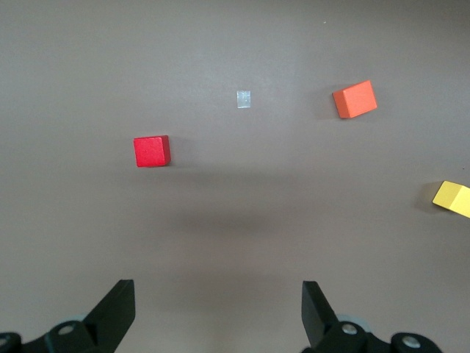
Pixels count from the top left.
measured depth of the red block at pixel x=152, y=150 (mm)	484
the red block at pixel x=152, y=150 width estimate (mm)	57
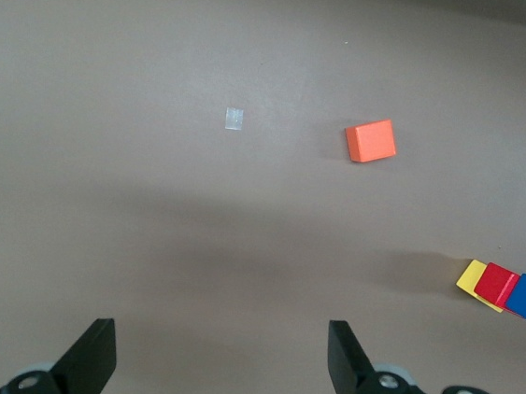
measured depth of the red block at pixel x=495, y=286 (mm)	498
